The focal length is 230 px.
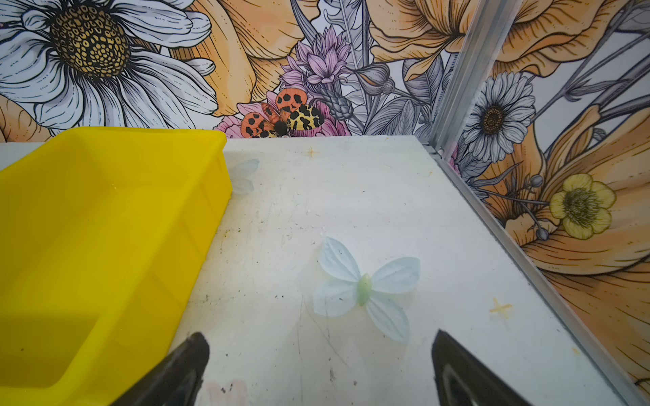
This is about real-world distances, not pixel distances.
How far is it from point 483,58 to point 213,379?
0.502 meters

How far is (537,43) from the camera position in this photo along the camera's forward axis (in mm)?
280

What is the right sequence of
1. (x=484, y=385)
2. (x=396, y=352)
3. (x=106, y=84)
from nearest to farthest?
(x=484, y=385) < (x=396, y=352) < (x=106, y=84)

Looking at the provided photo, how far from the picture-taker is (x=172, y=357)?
7.6 cm

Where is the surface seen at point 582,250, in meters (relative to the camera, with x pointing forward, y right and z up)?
(0.243, 0.281, -0.037)

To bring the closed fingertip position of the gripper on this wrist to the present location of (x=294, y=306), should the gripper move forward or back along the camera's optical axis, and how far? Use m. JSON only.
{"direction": "forward", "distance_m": 0.109}

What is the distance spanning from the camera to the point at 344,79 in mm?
380

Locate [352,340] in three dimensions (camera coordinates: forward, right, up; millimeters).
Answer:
(186, 27, -97)

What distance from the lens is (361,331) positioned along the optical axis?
0.626 feet

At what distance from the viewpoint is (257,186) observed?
12.41 inches

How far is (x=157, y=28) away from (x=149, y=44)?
25 mm

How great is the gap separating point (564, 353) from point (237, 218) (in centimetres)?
32.8

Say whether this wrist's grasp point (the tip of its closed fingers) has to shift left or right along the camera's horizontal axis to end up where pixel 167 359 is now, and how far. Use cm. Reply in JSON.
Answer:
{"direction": "left", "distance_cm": 5.0}

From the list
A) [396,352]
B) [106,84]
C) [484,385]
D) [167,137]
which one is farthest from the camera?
[106,84]

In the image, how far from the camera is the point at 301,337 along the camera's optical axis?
0.610 feet

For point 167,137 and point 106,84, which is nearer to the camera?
point 167,137

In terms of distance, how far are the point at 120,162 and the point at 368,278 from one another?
12.23 inches

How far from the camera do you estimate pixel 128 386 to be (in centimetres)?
13.3

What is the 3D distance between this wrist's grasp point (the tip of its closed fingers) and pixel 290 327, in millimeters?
107

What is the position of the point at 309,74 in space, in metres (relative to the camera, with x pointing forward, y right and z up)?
(0.370, -0.015, 0.209)

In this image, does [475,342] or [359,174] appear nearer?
[475,342]

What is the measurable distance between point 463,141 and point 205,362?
18.63 inches

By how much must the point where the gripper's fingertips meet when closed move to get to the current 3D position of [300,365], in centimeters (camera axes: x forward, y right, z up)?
(7.8, -1.3, -5.8)

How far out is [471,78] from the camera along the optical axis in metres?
0.369

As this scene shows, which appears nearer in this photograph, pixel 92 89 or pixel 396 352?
pixel 396 352

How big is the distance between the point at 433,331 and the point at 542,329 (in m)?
0.098

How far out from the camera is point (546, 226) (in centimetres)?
27.8
